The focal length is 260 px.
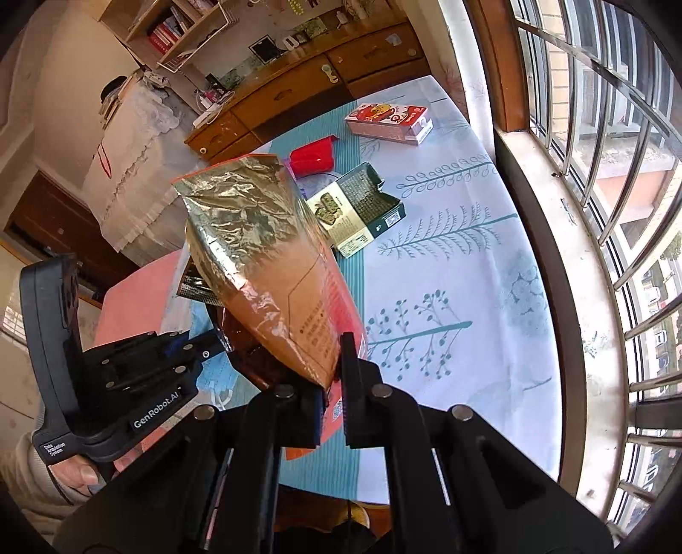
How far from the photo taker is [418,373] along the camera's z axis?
21.5 cm

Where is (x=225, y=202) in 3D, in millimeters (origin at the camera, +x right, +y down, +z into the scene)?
(-38, -23, 85)

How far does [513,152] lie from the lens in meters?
0.635

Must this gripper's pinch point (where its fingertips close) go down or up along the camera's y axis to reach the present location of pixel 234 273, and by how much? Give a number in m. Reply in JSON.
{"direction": "up", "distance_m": 0.035}

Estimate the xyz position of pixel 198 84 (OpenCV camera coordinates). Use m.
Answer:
(-0.782, -1.063, 1.092)

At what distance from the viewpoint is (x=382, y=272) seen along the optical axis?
0.925 ft

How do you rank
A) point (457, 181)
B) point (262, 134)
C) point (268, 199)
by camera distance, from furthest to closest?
point (262, 134) → point (457, 181) → point (268, 199)

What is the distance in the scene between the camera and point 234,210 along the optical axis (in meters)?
0.086

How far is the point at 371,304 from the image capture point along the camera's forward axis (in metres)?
0.271

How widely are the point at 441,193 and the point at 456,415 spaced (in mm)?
277

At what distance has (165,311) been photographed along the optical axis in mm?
500

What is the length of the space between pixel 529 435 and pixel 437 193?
278mm

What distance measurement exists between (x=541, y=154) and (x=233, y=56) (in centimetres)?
159.7

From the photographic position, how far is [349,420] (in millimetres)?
69

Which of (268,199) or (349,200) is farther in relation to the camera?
(349,200)

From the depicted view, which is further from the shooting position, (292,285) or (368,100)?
(368,100)

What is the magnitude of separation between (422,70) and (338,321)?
1068mm

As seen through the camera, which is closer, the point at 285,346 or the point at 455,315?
the point at 285,346

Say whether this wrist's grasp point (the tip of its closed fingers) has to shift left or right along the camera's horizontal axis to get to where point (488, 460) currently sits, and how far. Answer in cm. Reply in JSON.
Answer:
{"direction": "right", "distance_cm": 4.1}

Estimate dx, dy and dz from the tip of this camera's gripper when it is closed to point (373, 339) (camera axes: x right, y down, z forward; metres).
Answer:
(0.039, 0.034, 0.124)

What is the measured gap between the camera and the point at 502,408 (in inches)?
6.39

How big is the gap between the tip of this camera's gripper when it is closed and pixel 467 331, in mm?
146

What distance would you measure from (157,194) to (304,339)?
66.66 inches

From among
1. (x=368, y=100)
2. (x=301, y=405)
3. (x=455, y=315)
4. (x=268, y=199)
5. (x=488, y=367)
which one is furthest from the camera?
(x=368, y=100)

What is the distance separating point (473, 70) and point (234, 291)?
78.0 centimetres

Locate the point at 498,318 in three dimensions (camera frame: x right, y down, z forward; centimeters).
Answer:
(14.8, 4.6, 19.9)

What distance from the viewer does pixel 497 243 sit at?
22.8cm
